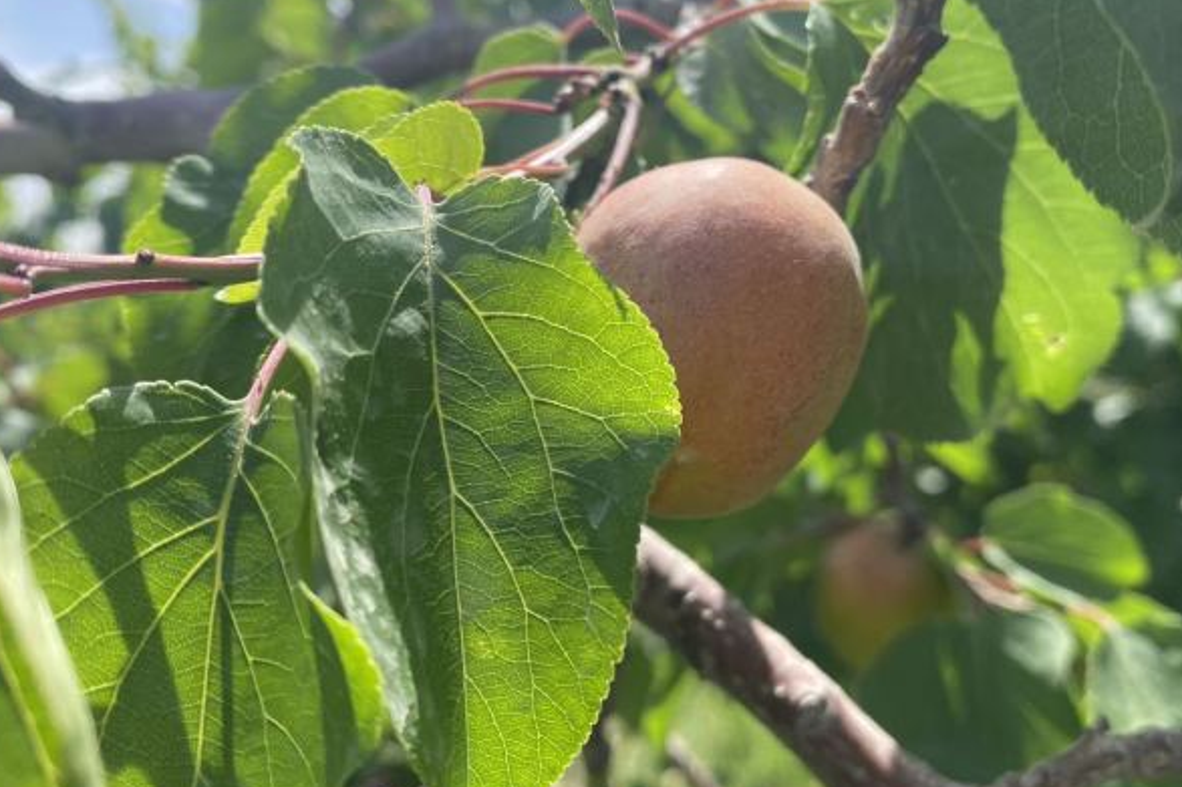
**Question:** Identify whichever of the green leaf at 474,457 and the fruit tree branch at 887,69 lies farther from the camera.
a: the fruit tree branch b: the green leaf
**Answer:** a

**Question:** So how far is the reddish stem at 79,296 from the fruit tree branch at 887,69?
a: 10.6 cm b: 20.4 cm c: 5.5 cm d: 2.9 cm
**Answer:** a

